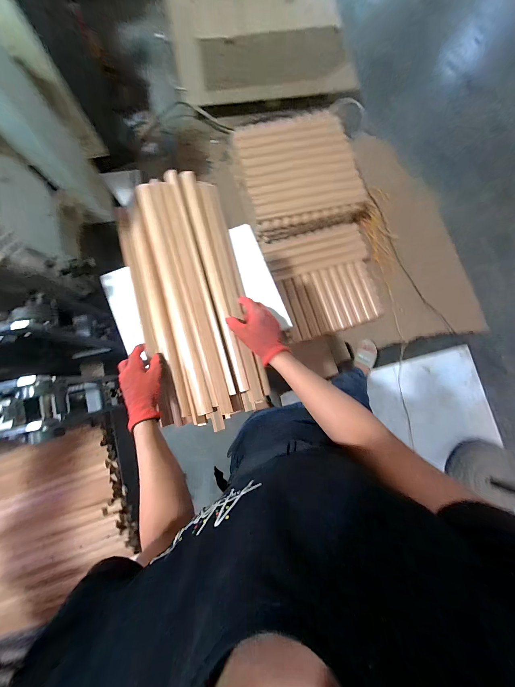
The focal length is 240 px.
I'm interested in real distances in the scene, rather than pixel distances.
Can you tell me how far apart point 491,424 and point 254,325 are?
1.593 metres

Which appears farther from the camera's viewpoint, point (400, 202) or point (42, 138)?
point (400, 202)

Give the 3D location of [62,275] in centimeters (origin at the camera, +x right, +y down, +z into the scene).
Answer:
(-79.2, -27.5, 98.5)

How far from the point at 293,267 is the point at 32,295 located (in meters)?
1.051

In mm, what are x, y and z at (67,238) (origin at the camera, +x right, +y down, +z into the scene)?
(-911, -503, 1164)

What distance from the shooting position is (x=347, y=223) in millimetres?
1341

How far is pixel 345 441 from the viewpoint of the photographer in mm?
388

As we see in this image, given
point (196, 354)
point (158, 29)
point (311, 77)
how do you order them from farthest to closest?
point (158, 29) > point (311, 77) > point (196, 354)

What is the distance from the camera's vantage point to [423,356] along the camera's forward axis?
1376 mm

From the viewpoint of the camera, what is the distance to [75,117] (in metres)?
1.088

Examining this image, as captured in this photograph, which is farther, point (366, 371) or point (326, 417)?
point (366, 371)

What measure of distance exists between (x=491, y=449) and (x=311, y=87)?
2.317 meters

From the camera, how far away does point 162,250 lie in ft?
1.849

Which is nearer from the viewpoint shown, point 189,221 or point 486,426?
point 189,221

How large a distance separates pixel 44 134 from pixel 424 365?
1.973m

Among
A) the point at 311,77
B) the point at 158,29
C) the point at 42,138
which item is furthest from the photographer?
the point at 158,29

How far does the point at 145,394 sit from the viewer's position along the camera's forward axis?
1.563ft

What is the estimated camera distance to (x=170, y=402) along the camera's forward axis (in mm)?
566

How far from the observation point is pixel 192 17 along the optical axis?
4.111ft

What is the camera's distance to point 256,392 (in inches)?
21.68

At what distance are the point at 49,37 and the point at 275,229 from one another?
115.9 cm

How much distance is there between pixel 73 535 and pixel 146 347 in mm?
814

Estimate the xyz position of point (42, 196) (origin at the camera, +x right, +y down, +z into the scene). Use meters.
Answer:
(-0.591, -0.403, 0.667)
